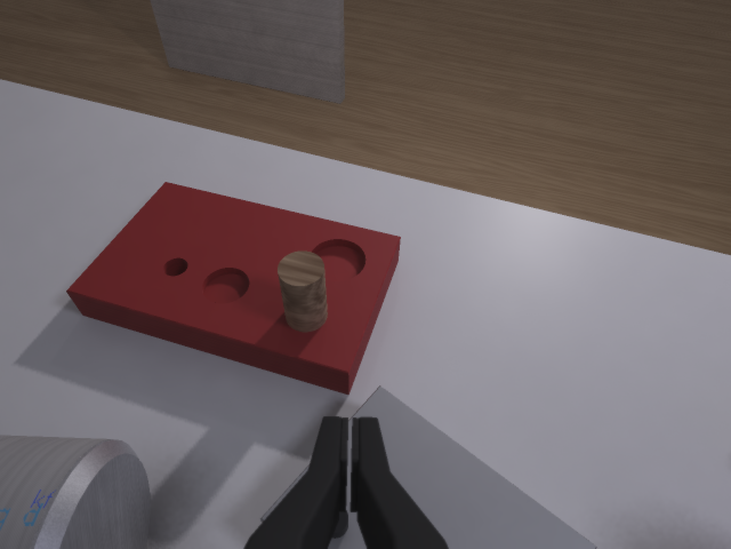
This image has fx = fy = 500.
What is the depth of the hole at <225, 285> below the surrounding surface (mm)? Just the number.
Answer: 5
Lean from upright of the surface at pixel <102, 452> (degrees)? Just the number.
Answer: 28
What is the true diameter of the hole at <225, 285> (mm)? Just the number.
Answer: 22
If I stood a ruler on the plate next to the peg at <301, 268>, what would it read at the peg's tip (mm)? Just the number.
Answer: 32
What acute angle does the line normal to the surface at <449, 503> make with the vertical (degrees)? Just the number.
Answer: 0
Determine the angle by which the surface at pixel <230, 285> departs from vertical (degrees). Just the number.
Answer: 90
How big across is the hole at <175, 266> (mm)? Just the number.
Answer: 12
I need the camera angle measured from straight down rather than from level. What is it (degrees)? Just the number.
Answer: 41
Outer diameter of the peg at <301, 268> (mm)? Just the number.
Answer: 19
